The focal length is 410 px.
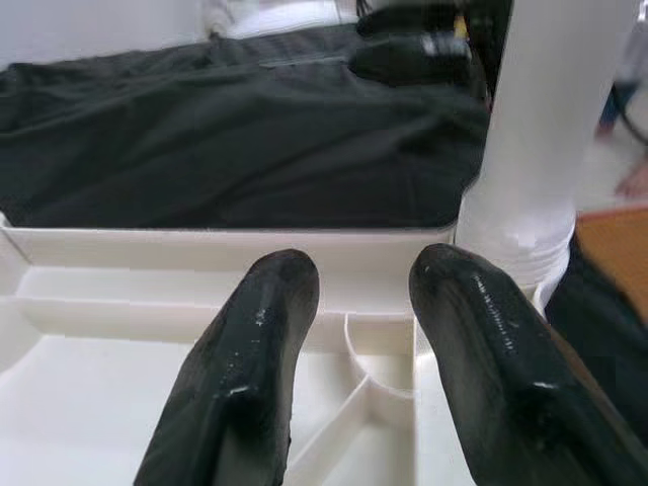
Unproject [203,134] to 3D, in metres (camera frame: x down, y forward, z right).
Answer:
(-0.083, 0.322, -0.096)

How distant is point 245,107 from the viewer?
340 millimetres

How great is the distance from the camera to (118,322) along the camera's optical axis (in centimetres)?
20.8

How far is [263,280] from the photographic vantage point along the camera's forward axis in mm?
78

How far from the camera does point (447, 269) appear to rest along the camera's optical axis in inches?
3.18

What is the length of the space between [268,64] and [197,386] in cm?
40.9

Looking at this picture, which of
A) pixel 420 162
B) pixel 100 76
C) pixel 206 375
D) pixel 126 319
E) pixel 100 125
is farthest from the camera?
pixel 100 76

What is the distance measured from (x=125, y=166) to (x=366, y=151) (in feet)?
0.583

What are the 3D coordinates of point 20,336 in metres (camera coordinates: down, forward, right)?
(0.049, 0.215, -0.158)

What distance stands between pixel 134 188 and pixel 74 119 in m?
0.126

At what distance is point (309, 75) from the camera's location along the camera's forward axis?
373 mm

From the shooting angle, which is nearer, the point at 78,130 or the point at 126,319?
the point at 126,319

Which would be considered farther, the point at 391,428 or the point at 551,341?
the point at 391,428

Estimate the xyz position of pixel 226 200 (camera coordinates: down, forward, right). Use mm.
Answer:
(-27, 277, -67)

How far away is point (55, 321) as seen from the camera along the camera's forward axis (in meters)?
0.217

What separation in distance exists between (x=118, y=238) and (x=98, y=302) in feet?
0.122

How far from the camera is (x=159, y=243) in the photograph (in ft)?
0.724

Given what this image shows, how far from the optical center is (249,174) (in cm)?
29.0

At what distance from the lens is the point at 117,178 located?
30.3 cm

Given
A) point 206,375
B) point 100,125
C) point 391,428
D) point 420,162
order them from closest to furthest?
point 206,375 < point 391,428 < point 420,162 < point 100,125

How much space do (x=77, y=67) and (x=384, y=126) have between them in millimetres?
399

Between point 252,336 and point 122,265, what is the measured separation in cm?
20.0

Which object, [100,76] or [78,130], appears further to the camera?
[100,76]
